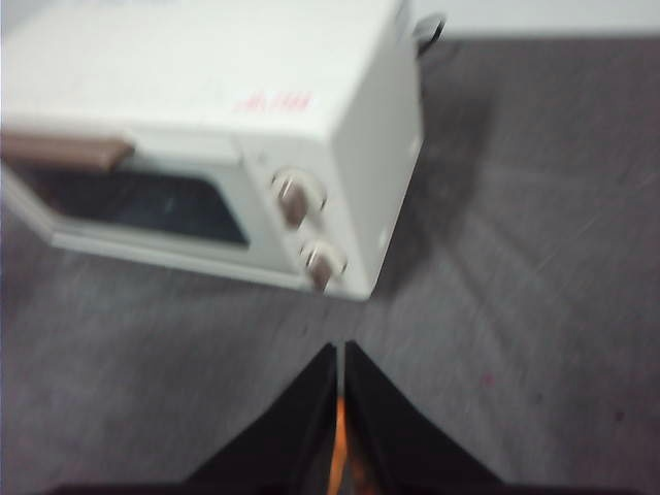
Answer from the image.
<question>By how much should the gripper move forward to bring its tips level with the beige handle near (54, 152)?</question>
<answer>21.0cm</answer>
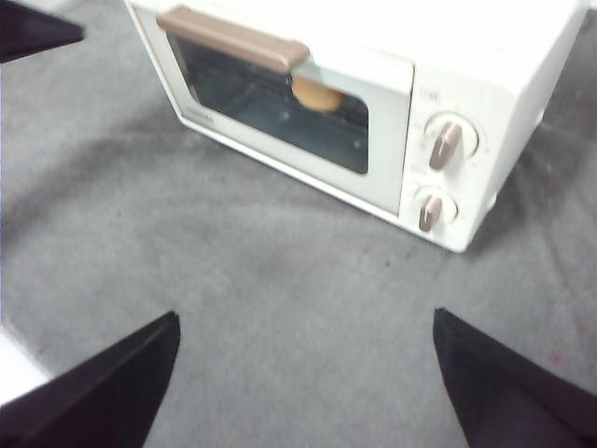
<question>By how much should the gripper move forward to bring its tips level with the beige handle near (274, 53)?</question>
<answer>21.5cm</answer>
